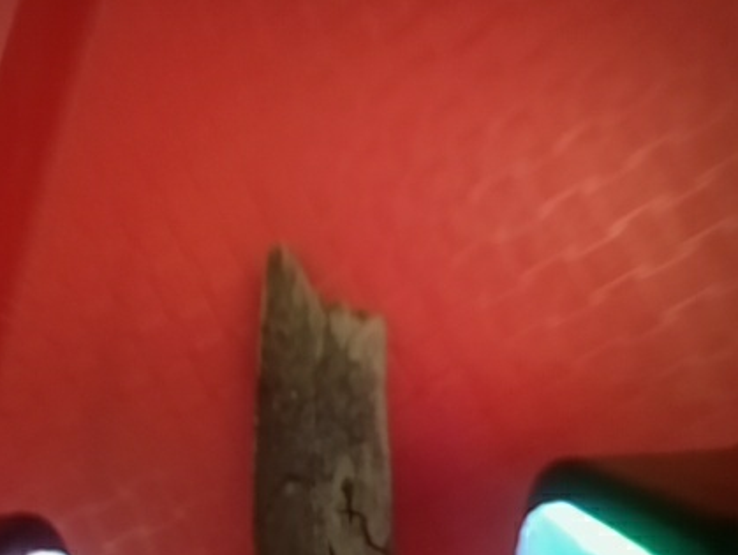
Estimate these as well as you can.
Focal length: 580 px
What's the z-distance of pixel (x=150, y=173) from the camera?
Approx. 4.4 in
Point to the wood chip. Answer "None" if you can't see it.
(x=326, y=488)
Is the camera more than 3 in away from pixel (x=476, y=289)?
Yes
